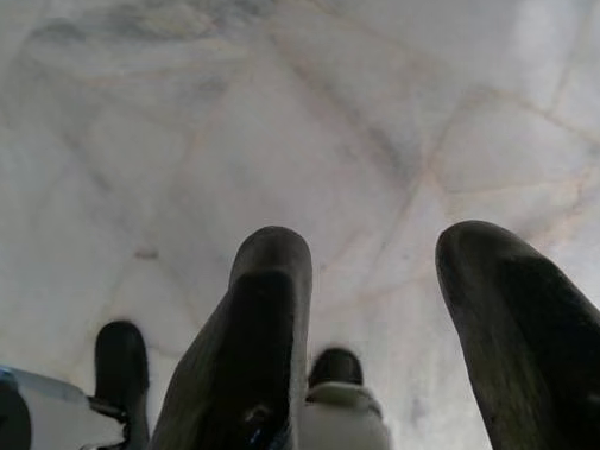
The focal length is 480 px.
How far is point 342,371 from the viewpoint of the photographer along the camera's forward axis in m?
0.615

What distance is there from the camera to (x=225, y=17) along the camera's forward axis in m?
0.694

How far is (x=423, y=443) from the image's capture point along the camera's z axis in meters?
0.614

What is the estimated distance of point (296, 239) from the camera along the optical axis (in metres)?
0.105

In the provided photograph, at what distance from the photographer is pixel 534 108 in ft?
2.106

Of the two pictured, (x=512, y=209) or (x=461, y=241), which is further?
(x=512, y=209)

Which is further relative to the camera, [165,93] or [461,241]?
[165,93]

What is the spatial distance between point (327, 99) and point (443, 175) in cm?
19.2

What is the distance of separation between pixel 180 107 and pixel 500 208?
0.466 metres

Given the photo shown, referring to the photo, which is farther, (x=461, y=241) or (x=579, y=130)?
(x=579, y=130)

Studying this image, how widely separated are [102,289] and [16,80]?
347mm

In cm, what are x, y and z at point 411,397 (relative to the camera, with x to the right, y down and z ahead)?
(14.5, 22.4, 62.1)

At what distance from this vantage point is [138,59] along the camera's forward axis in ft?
2.307

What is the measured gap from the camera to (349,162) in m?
0.660

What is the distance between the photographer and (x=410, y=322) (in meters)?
0.631

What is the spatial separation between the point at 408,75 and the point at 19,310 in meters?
0.636

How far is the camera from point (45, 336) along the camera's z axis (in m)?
0.677

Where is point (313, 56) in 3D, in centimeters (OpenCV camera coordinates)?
(1.9, -23.8, 67.7)

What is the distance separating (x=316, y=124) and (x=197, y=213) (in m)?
0.207

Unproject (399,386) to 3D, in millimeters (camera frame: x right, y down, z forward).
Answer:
(130, 211, 624)

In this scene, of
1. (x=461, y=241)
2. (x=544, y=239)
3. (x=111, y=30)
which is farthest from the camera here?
(x=111, y=30)

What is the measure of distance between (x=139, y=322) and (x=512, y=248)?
65.2 cm

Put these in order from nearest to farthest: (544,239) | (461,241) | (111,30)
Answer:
(461,241)
(544,239)
(111,30)
